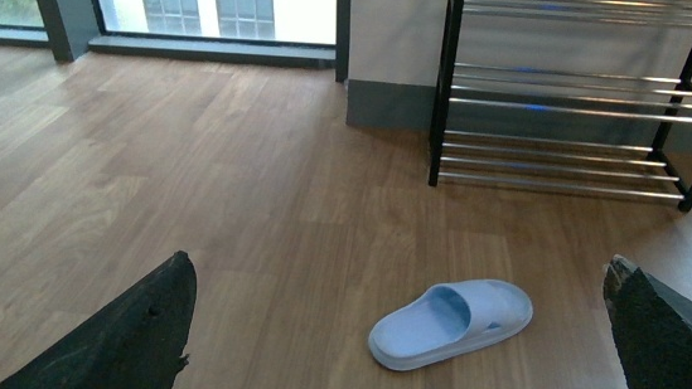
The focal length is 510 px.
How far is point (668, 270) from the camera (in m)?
0.803
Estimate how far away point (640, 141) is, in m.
1.170
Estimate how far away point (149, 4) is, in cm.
172.5
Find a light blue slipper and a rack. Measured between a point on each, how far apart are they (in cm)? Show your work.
Light blue slipper: pixel (460, 317), depth: about 69.9 cm
Rack: pixel (467, 151), depth: about 113.8 cm
Difference in the image plane: about 26.7 cm
Depth difference = 113.8 - 69.9 = 43.9 cm
Total distance = sqrt(difference in the image plane^2 + depth difference^2) = sqrt(26.7^2 + 43.9^2) = 51.4 cm
